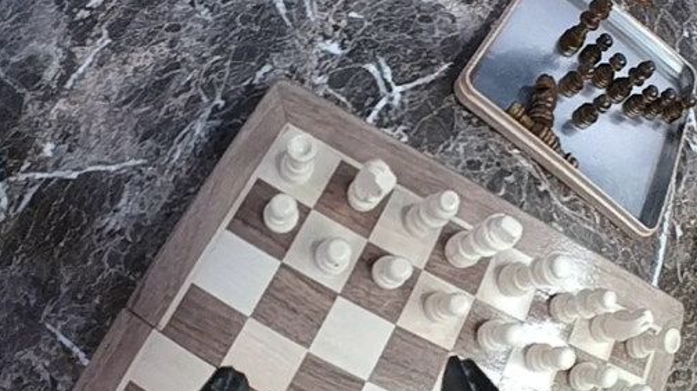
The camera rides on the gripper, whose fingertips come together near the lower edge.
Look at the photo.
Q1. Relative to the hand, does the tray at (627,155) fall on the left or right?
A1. right

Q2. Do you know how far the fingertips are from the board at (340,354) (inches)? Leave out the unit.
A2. 4.6

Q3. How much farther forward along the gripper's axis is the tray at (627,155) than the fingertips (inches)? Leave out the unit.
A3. 7.9

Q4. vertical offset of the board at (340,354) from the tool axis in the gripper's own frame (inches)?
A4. down: 3.4

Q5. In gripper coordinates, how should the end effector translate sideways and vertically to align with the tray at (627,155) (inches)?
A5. right: 7.9, down: 1.8

